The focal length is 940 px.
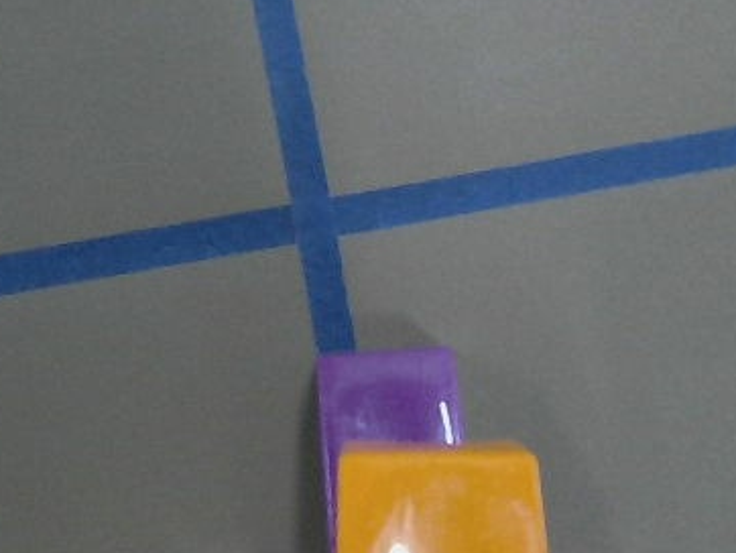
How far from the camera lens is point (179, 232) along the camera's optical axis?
233 millimetres

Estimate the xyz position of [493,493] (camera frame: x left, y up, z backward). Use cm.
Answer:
(-2.0, -3.5, -15.3)

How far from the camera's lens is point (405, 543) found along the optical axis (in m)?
0.15

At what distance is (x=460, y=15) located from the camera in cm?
23.7

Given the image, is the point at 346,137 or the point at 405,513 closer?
the point at 405,513

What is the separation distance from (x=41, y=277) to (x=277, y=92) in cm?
7.4

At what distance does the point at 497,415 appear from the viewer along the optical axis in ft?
0.76

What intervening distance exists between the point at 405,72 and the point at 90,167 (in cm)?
8.2

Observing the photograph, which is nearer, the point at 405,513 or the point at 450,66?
the point at 405,513

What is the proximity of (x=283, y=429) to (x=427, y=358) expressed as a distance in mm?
43

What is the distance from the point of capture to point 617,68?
237 millimetres

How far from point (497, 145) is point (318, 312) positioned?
2.41 inches

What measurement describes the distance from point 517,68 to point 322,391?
0.10m

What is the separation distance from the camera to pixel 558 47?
23.7 centimetres

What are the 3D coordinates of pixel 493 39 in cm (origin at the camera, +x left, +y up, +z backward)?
(-3.2, 6.0, -23.7)

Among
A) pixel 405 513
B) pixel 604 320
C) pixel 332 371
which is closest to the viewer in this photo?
pixel 405 513

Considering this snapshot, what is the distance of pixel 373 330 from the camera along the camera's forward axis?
233 mm

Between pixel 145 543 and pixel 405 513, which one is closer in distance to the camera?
pixel 405 513

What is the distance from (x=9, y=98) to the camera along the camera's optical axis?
9.18 inches

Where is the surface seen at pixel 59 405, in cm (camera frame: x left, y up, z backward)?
(7.5, -3.2, -23.0)

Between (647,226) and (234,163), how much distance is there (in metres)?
0.10

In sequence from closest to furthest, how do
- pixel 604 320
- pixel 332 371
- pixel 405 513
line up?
pixel 405 513 → pixel 332 371 → pixel 604 320

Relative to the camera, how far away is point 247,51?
23.5 cm
